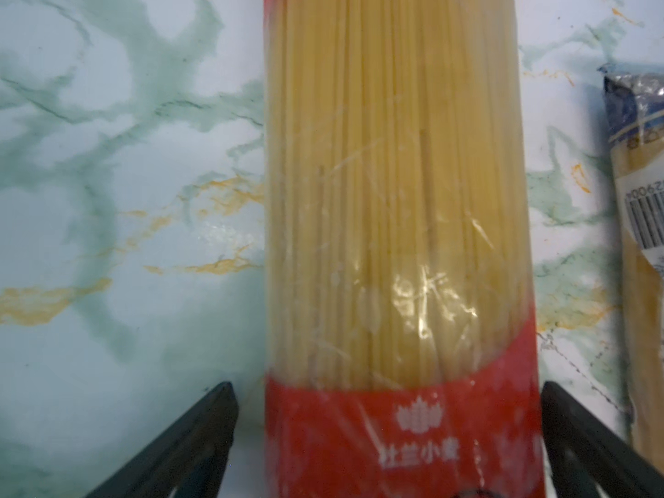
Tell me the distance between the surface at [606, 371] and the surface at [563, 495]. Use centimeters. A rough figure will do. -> Just about 5 centimeters.
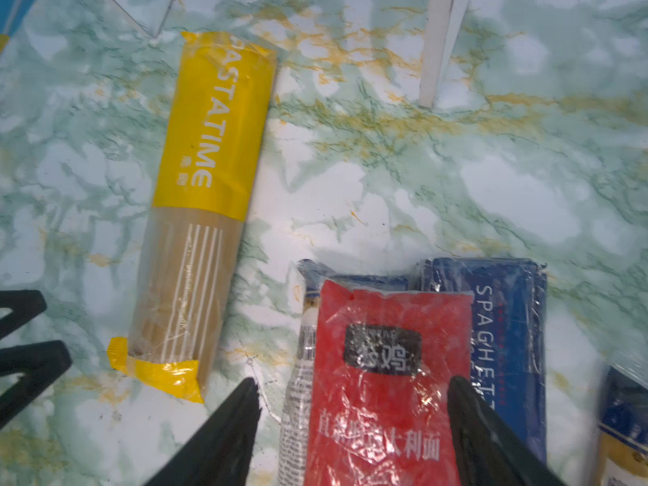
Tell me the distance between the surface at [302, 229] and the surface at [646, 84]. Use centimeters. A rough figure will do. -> Just about 27 centimeters.
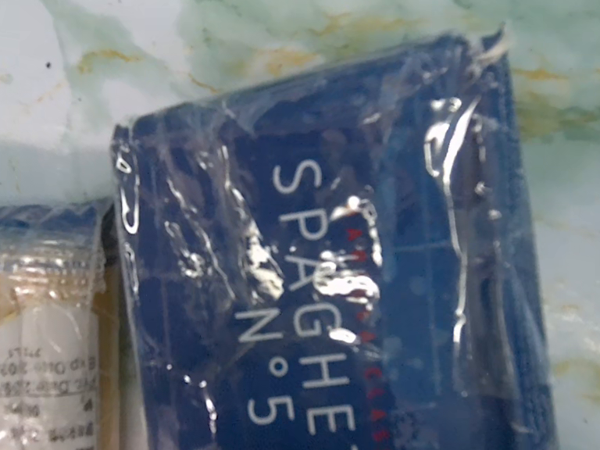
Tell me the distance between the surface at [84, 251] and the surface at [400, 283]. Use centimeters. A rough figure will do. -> Just about 6 centimeters.
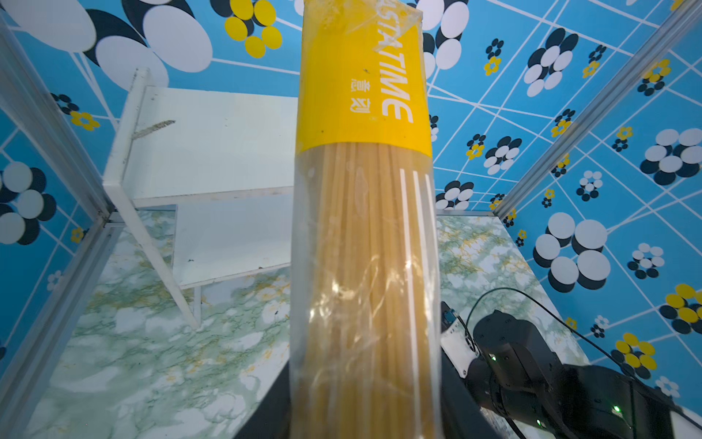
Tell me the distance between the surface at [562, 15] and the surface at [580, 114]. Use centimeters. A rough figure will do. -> Just about 31 centimeters.
